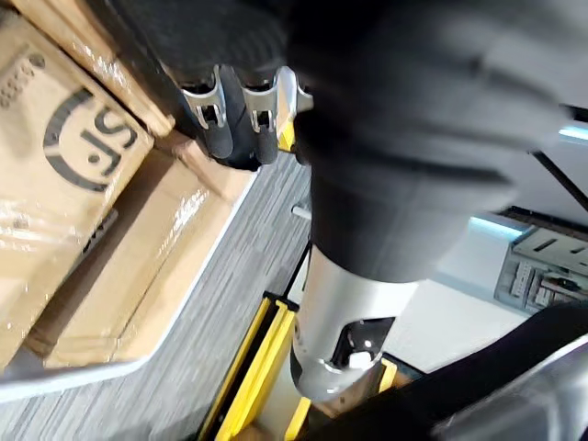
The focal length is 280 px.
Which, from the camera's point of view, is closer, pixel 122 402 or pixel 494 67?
pixel 494 67

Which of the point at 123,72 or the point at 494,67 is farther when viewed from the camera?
the point at 123,72

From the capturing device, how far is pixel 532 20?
0.063 meters

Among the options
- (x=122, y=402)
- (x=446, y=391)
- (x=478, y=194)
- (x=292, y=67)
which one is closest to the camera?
(x=292, y=67)

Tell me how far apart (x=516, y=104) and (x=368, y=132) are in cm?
4.1

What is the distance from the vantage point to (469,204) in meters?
0.095

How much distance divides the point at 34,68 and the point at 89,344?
0.823 ft

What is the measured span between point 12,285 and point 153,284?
0.135 metres

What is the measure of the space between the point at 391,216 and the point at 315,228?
0.040 metres

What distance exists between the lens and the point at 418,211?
9.8cm

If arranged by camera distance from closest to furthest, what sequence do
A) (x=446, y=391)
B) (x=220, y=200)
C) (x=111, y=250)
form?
1. (x=446, y=391)
2. (x=111, y=250)
3. (x=220, y=200)

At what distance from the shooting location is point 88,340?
11.12 inches

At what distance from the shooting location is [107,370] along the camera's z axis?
33.4cm

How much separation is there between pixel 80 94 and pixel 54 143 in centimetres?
4.1

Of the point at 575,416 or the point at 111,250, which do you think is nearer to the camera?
the point at 575,416

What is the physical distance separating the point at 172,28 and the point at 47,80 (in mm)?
187

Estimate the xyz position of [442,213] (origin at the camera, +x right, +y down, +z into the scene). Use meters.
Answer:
(0.050, -0.005, 0.100)

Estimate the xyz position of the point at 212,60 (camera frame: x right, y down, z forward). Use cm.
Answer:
(-2.4, -4.5, 7.4)

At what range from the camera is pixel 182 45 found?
70 mm

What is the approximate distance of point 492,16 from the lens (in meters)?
0.062

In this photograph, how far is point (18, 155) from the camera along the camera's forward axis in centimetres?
18.5

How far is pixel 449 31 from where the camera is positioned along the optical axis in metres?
0.065

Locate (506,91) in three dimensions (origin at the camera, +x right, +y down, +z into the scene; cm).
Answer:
(5.5, -3.7, 7.5)
